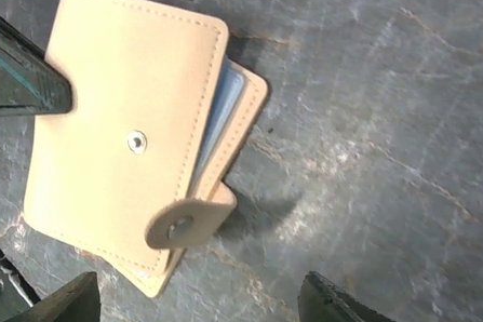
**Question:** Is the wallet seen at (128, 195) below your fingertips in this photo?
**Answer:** no

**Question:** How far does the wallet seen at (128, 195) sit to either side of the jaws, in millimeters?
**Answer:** left 29

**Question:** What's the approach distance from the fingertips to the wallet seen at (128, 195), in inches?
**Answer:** 1.9

